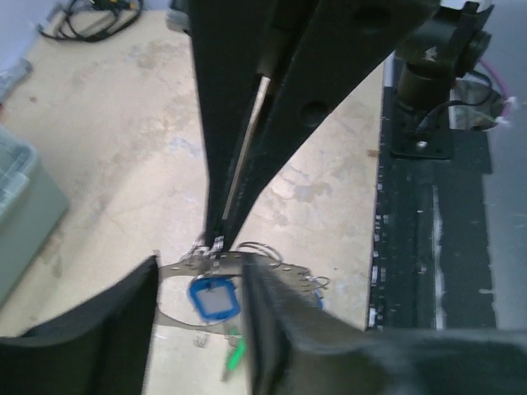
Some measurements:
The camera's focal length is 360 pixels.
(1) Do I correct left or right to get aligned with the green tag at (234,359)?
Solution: It's right for the green tag at (234,359).
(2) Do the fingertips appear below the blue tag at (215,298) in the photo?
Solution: No.
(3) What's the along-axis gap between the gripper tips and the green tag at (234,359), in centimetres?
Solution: Around 4 centimetres to go.
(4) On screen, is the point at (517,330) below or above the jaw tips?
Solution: The point at (517,330) appears below the jaw tips in the image.
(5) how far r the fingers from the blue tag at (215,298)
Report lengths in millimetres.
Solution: 29 millimetres.
